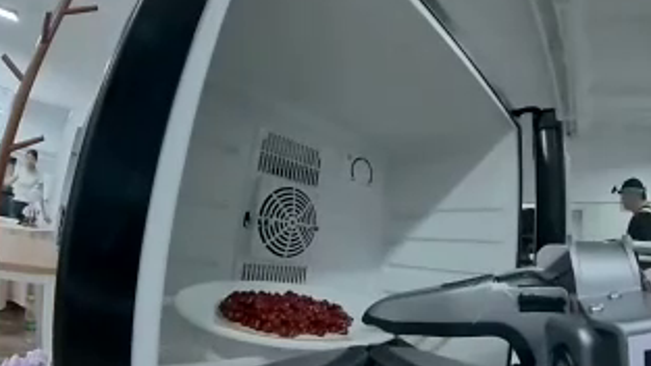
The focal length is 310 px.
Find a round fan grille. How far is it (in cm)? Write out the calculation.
Pixel: (288, 221)
Opposite edges: (287, 188), (287, 256)
Apparent size = 256 - 188 = 68 px
True size: about 7.9 cm
Depth = focal length * true size / apparent size = 310 * 7.9 / 68 = 36.0 cm
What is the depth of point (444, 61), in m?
0.253
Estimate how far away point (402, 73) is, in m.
0.277
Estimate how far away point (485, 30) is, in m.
2.929
